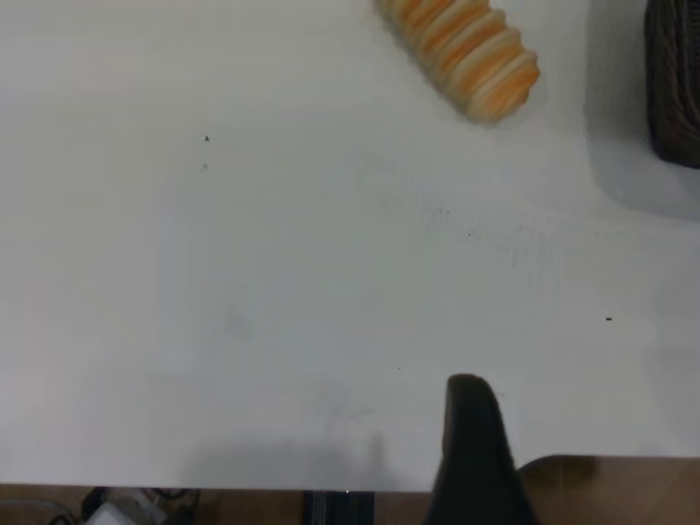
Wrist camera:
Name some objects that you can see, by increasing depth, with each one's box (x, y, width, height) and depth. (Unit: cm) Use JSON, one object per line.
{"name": "dark brown woven basket", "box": [645, 0, 55, 168], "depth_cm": 41.6}
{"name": "bread roll", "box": [380, 0, 159, 121], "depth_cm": 44.9}

